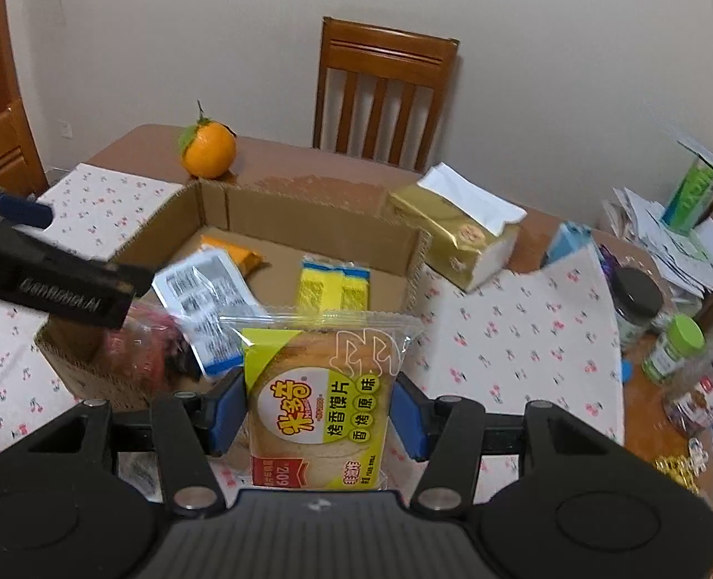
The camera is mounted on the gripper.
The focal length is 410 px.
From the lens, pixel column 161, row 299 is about 31.7 cm away.
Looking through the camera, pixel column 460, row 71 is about 106.1 cm away.
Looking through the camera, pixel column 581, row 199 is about 121.5 cm away.
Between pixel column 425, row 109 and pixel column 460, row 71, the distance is 16.0 cm.
